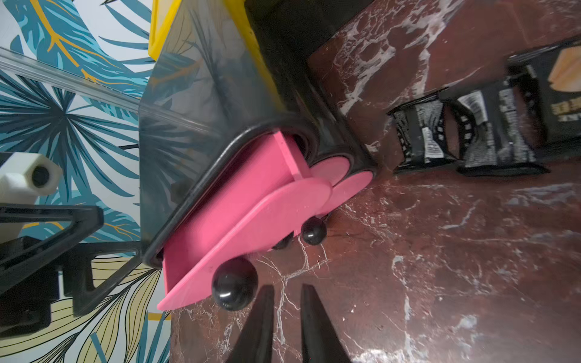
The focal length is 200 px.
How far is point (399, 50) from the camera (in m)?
0.24
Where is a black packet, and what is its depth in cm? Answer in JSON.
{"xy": [418, 116], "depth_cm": 18.9}
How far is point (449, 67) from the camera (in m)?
0.20
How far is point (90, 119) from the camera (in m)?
0.57
